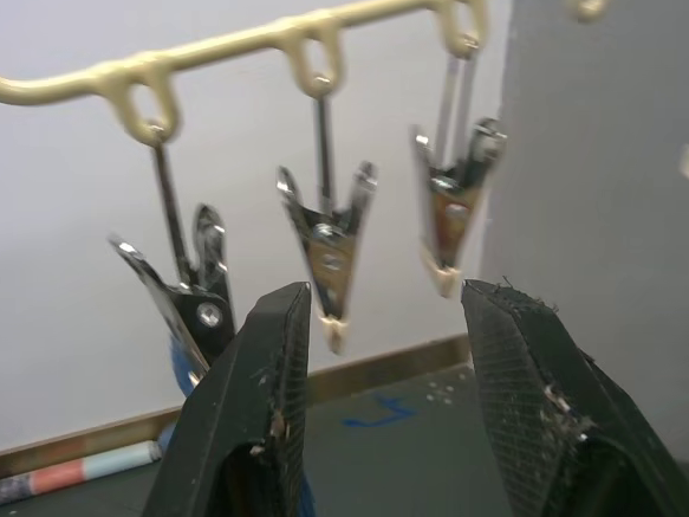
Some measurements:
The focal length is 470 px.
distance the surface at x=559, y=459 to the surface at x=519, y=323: 2.2 centimetres
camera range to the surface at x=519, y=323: 7.6 centimetres
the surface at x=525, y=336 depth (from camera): 7.3 centimetres
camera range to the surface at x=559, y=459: 6.1 centimetres
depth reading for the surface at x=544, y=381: 6.5 centimetres
